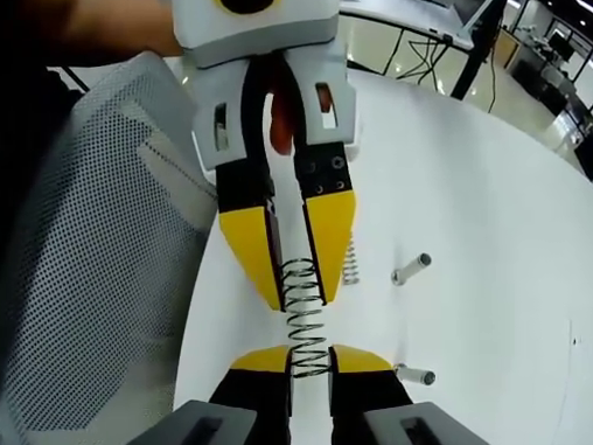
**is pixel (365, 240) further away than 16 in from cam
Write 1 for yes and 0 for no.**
0

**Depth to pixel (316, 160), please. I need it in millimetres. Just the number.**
107

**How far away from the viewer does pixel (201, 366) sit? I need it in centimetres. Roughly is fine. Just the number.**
19

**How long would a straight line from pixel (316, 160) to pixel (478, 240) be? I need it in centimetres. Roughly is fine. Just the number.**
27

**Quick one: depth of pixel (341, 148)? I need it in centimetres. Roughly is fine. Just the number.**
11

